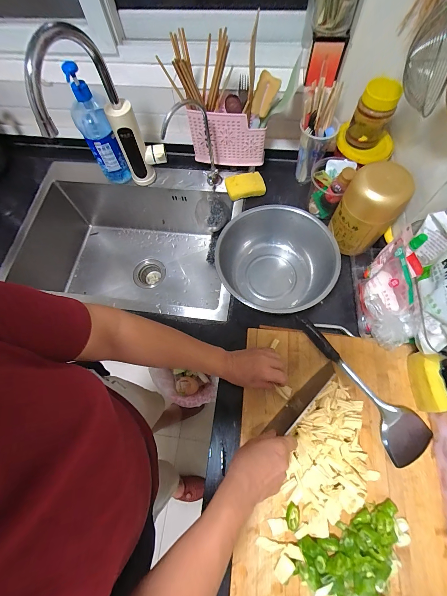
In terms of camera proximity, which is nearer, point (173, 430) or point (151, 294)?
point (151, 294)

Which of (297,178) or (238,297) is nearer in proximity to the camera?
(238,297)

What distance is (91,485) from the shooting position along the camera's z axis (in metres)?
0.23

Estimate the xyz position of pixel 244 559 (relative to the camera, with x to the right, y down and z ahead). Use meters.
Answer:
(0.033, 0.419, 0.425)

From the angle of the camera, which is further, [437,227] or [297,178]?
[297,178]

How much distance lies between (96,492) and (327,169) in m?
0.71

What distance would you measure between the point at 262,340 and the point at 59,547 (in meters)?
0.42

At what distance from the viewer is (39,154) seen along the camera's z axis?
828 mm

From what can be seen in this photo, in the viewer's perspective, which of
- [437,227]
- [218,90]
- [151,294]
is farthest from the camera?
[151,294]

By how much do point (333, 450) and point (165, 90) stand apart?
834 millimetres

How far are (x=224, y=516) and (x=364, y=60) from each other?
0.83m

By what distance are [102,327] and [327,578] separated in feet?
1.65

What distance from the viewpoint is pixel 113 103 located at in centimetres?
58.3

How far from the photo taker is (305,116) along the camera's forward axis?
0.59 metres

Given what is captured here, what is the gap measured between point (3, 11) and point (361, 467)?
1.24 metres

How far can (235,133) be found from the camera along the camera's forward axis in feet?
2.04

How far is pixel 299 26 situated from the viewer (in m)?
0.63

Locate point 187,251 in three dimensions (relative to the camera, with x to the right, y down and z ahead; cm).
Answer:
(-11.7, -15.4, 87.1)

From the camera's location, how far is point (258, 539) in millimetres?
433

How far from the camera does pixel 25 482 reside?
19.4cm

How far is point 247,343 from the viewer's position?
55.2 cm

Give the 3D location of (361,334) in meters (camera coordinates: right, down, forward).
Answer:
(0.287, 0.075, 0.552)

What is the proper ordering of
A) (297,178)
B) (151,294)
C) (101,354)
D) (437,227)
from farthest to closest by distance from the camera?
(151,294)
(297,178)
(437,227)
(101,354)
